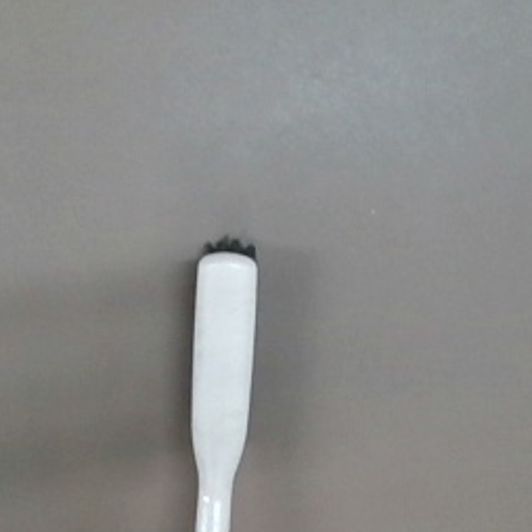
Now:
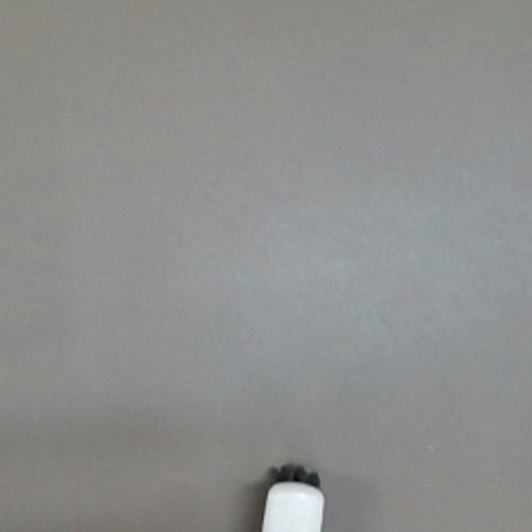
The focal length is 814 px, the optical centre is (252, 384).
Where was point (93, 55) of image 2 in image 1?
out of view
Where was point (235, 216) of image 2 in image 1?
out of view
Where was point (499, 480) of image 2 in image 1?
[445, 242]
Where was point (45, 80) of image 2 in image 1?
out of view
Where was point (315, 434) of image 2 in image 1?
[248, 204]
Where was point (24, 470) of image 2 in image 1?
out of view
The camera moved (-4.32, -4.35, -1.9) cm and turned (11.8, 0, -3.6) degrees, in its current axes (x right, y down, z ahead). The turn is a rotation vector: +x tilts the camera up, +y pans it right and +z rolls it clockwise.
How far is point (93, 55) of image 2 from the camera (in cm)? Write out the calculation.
Match in image 1: out of view, so can't triangulate
Depth by eye ≈ 56.2 cm
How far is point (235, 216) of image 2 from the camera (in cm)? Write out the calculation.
Match in image 1: out of view, so can't triangulate
Depth by eye ≈ 57.3 cm
